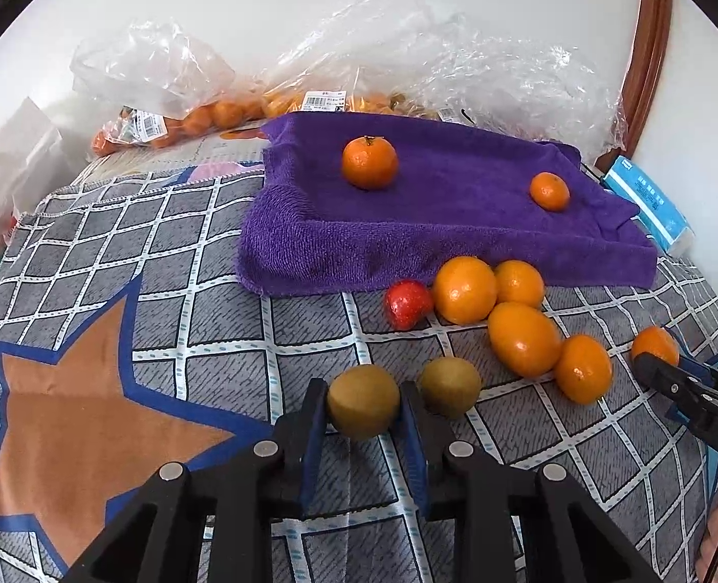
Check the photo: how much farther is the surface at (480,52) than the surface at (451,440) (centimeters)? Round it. 21 cm
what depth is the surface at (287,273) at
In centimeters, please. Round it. 15 cm
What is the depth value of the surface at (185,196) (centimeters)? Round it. 21 cm
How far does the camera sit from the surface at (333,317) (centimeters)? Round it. 15 cm
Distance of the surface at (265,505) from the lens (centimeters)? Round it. 6 cm
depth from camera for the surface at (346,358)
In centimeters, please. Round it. 13 cm
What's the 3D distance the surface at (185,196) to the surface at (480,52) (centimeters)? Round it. 37 cm
